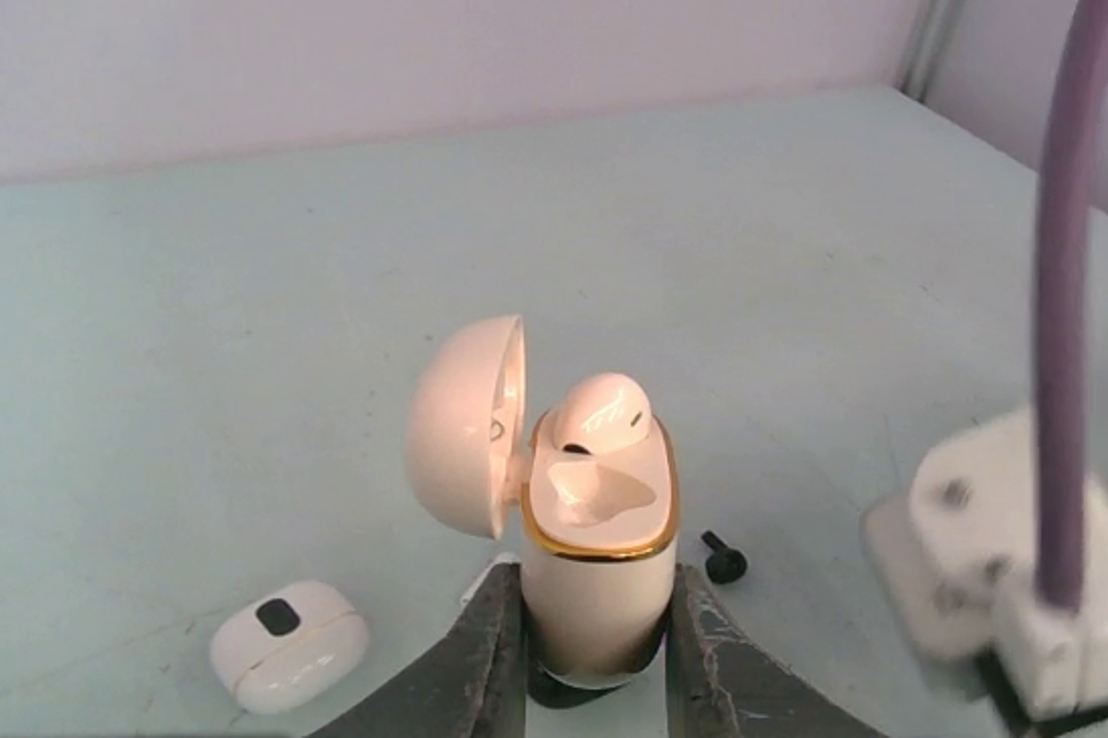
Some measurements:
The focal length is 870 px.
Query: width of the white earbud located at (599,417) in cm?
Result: 1.5 centimeters
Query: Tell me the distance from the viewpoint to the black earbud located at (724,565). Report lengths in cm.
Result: 39.0 centimeters
